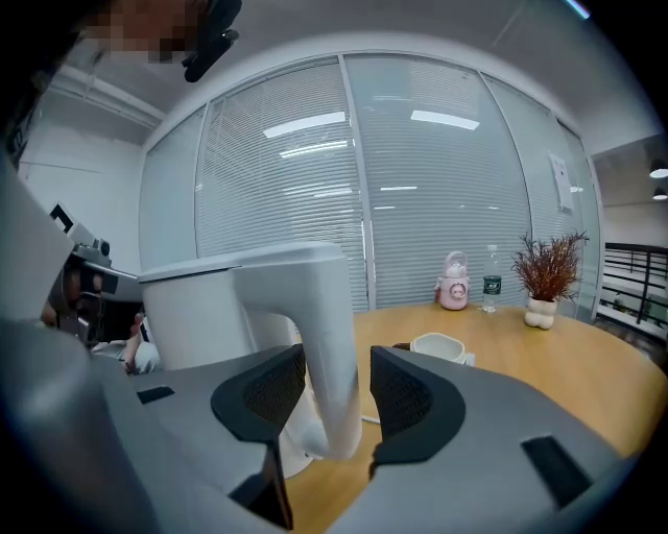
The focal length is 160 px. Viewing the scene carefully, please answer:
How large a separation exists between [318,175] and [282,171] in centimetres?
19.8

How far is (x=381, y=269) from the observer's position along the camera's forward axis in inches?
28.45

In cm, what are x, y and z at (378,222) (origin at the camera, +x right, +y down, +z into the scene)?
(20.0, -20.7, 69.7)

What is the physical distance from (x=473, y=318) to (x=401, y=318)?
239mm

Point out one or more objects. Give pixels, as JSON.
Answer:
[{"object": "water bottle", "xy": [493, 290]}]

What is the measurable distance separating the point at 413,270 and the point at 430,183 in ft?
1.424

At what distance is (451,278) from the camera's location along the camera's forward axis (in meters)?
0.464

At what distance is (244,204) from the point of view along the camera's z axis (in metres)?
0.758

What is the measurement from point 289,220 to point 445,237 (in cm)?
76.0

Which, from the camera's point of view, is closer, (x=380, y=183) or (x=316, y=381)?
(x=316, y=381)

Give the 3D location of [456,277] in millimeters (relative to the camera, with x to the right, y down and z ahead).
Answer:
(408, 35, 452)

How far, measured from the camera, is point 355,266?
742 mm

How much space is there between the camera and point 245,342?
0.097 metres

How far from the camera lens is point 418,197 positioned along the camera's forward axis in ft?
2.150

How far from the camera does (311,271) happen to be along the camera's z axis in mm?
78

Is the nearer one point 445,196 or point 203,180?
point 445,196

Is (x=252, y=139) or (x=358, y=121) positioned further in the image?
(x=252, y=139)

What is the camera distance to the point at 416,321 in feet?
1.506
